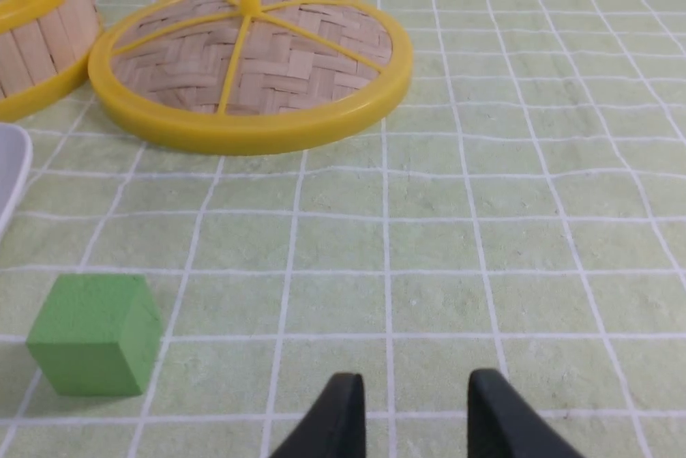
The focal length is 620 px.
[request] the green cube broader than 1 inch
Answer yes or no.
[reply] yes
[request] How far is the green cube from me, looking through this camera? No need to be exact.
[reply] approx. 9 inches
